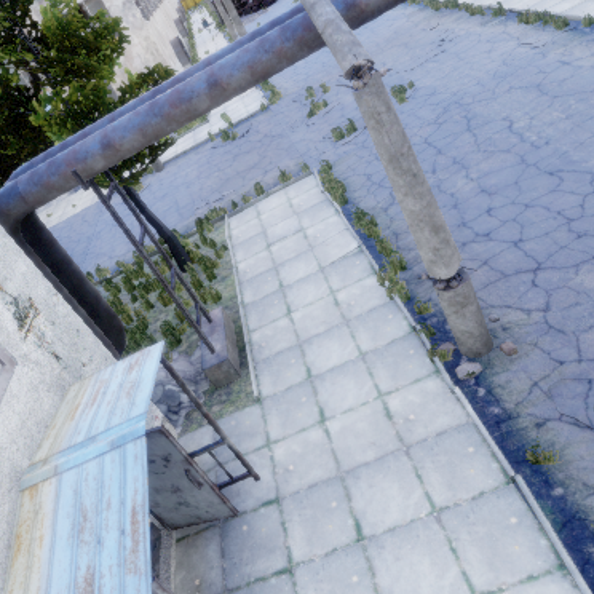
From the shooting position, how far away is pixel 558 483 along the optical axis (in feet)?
22.2

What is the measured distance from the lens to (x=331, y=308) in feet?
35.1

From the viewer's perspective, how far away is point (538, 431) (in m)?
7.29

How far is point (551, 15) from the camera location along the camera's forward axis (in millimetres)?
16253

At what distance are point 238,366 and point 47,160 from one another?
5.35 m

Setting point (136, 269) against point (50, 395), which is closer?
point (50, 395)

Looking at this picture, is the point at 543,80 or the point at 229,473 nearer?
the point at 229,473

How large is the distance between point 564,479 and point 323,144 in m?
12.8

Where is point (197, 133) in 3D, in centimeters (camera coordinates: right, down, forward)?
(-518, -847, 2511)

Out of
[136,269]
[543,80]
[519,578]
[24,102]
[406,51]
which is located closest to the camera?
[519,578]

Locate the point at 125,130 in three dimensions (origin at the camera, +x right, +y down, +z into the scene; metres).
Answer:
(-2.60, -2.53, 7.24)

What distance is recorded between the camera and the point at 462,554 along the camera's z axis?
21.6 ft

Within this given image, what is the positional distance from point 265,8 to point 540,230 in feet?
156

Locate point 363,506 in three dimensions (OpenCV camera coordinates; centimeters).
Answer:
(83, 279, 744)

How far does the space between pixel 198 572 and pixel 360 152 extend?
11.9 metres

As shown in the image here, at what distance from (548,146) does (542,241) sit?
10.8 feet

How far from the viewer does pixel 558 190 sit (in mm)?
10570

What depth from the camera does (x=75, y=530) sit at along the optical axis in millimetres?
4786

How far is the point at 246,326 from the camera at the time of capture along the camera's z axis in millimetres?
11339

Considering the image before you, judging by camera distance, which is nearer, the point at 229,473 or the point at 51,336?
the point at 51,336

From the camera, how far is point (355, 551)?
23.2 feet

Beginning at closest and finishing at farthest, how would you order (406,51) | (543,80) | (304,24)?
(304,24) → (543,80) → (406,51)

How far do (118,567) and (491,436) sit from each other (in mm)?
4973
